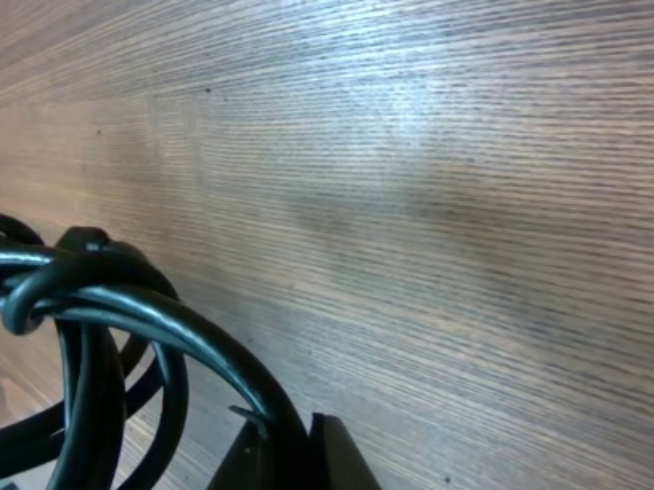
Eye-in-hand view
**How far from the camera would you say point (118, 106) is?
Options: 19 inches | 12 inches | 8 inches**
12 inches

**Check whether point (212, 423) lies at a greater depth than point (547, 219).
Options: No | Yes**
Yes

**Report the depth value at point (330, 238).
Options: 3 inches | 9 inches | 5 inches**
9 inches

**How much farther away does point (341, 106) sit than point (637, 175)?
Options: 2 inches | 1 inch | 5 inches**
2 inches

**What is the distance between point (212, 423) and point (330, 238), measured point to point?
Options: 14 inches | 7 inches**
7 inches

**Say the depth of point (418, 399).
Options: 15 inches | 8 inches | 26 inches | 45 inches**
8 inches

